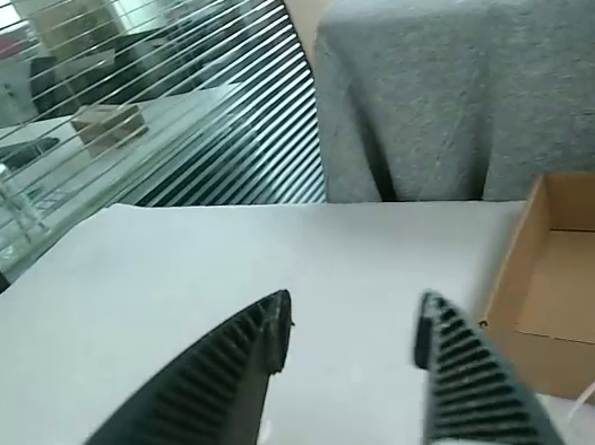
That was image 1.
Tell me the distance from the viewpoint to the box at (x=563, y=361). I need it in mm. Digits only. 295
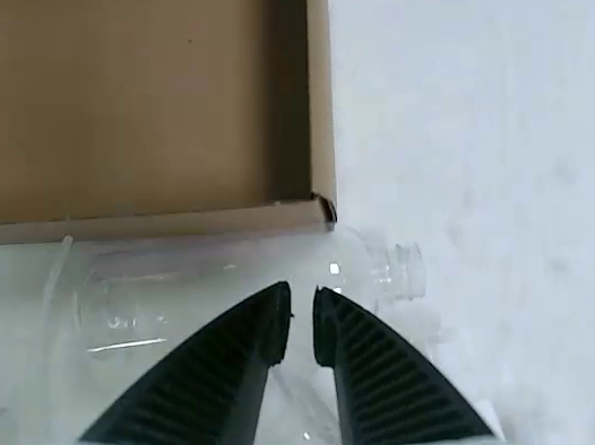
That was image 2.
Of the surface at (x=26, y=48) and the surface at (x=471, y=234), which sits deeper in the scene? surface at (x=26, y=48)
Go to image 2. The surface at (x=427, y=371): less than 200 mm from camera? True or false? true
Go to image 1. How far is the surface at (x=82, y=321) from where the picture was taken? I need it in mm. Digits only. 570
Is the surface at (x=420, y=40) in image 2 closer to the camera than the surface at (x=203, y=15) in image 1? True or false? true
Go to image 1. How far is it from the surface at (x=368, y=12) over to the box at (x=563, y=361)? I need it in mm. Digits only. 329
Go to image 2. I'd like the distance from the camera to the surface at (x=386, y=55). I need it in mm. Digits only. 230
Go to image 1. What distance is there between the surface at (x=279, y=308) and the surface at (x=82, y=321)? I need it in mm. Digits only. 507
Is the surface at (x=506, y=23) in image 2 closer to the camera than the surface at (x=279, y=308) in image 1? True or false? false
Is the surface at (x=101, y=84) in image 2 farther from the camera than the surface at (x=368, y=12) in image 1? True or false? false
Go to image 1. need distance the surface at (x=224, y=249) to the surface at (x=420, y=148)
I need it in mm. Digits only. 253
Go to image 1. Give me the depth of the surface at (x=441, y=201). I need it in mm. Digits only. 535
